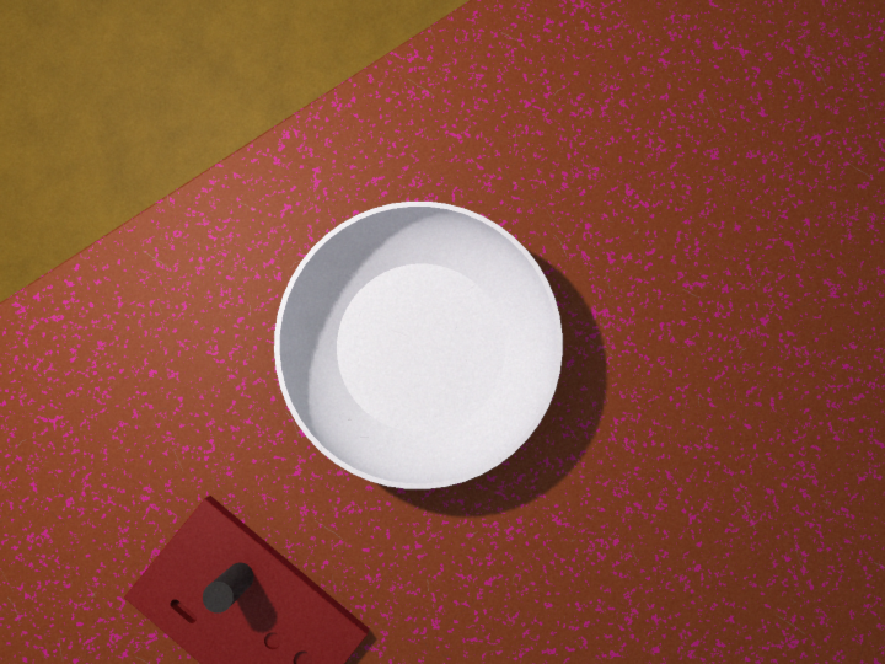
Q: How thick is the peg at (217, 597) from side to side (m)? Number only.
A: 0.017
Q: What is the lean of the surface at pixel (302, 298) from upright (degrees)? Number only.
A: 22
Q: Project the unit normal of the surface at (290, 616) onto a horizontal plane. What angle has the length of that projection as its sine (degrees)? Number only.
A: 0
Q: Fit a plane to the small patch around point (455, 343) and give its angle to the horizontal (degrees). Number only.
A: 0
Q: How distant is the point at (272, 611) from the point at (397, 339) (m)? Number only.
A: 0.180
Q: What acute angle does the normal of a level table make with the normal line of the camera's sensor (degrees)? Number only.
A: 5
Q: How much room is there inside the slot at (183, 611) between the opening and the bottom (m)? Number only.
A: 0.007
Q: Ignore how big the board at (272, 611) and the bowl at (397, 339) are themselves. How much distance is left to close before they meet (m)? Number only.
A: 0.080
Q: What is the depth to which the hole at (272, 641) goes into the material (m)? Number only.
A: 0.003
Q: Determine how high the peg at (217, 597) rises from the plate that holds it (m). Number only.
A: 0.040
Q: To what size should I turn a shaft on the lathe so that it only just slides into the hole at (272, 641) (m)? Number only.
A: 0.010
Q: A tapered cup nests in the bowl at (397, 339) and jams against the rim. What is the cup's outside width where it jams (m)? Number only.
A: 0.156
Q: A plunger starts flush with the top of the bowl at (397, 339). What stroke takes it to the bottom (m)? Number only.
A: 0.043
